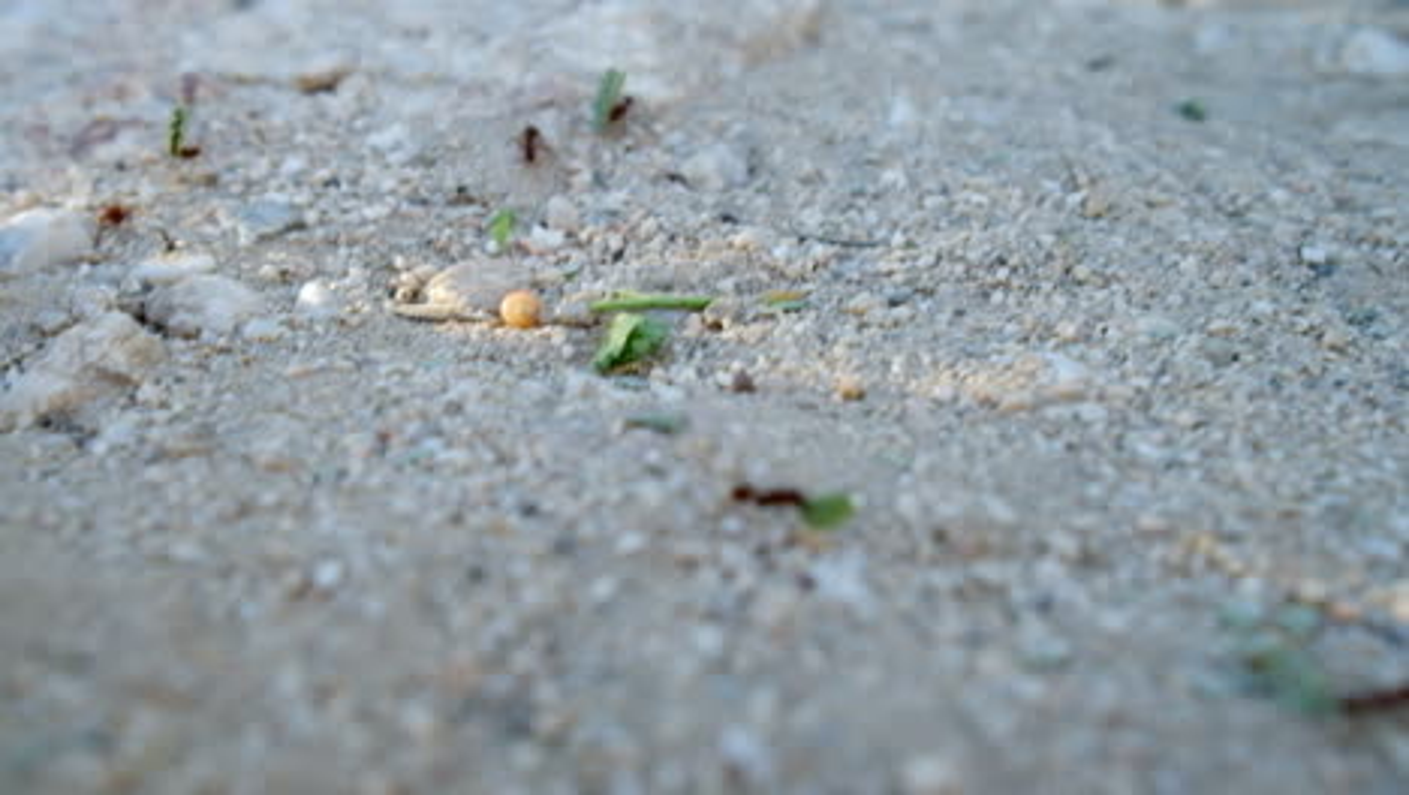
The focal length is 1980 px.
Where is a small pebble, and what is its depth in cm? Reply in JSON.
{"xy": [203, 305], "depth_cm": 25.4}
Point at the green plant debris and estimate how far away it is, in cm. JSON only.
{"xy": [648, 302], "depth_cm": 25.6}
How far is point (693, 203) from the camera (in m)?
0.287
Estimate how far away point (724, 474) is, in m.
0.214
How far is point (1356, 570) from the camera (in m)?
0.203
